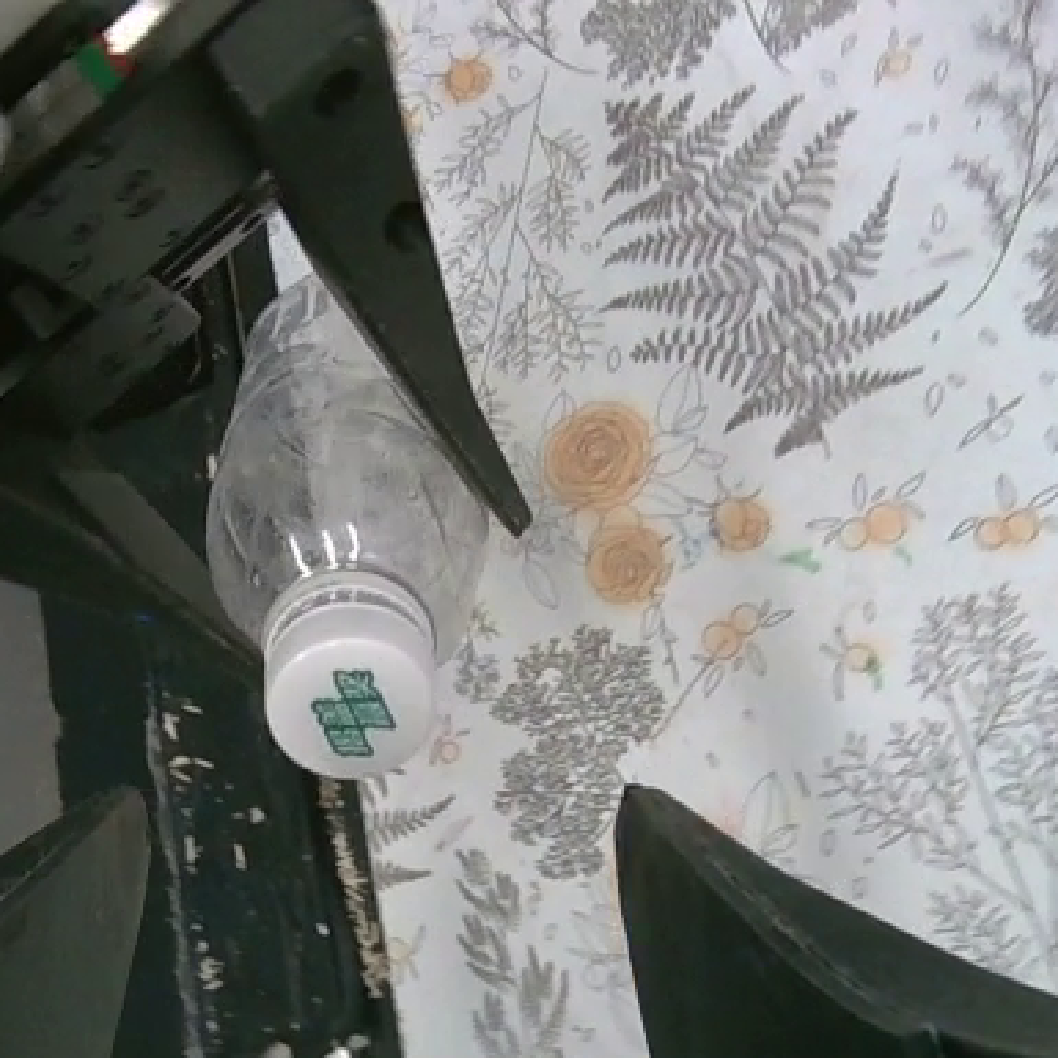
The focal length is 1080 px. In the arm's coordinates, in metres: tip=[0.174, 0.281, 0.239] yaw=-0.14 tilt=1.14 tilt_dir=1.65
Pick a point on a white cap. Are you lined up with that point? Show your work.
White cap: pixel (344, 688)
Spot straight below the gripper: (685, 870)
Offset right in the image ≈ -0.018 m
Offset up in the image ≈ 0.023 m
Image right, in the arm's axes = (cos(yaw), sin(yaw)) = (cos(-0.14), sin(-0.14)) = (0.990, -0.140)
Image up, in the arm's axes = (-sin(yaw), cos(yaw)) = (0.140, 0.990)
Move = offset right × image right + offset up × image up = -0.018 × (0.990, -0.140) + 0.023 × (0.140, 0.990) = (-0.015, 0.025) m
Target = tip + move = (0.174, 0.281) + (-0.015, 0.025) = (0.159, 0.306) m
Distance to move = √((-0.015)² + 0.025²) = 0.029 m
Lined up (within 0.02 m)? 0.029 ≥ 0.02, so no
